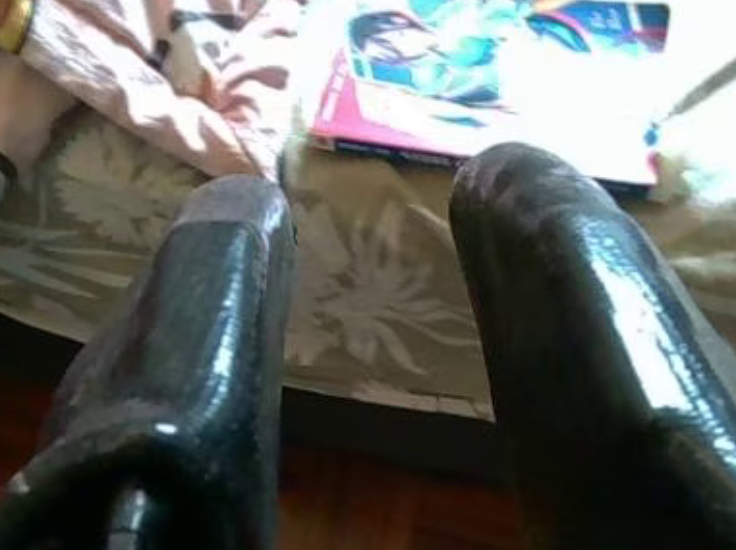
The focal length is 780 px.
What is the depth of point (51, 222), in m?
0.558
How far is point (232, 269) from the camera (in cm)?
7.0
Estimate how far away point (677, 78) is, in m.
0.498
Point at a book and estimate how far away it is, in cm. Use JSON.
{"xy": [447, 72], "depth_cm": 50.3}
